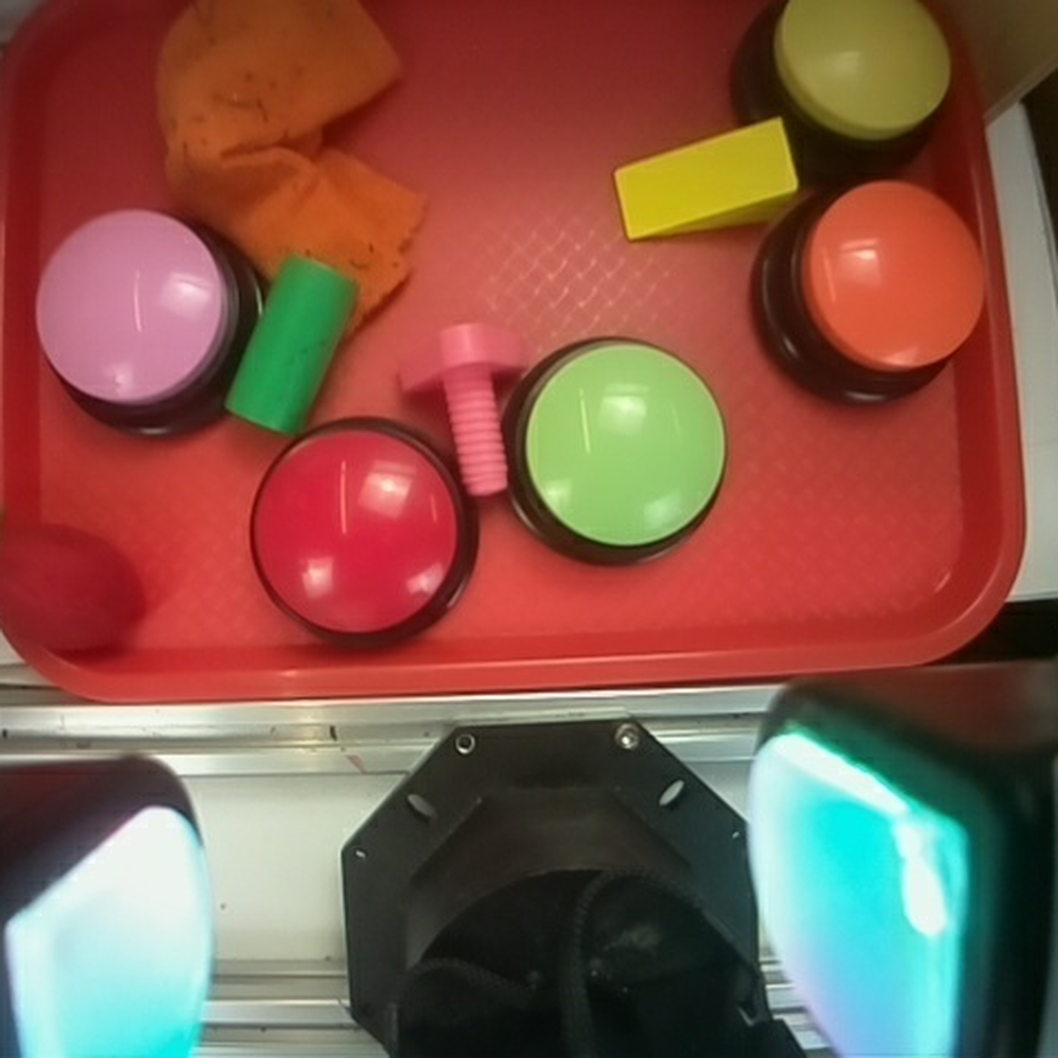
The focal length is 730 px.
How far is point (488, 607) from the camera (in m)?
0.287
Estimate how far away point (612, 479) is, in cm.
25.8
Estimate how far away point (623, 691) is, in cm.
28.3
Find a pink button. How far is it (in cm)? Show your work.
Position in the image: (133, 310)
Edge pixels: (133, 211), (133, 403)
Size in pixels = 403 − 211 = 192 px
Real size ≈ 7.0 cm
Depth = focal length × real size ÷ size in pixels = 730 × 7.0 ÷ 192 = 26.6 cm
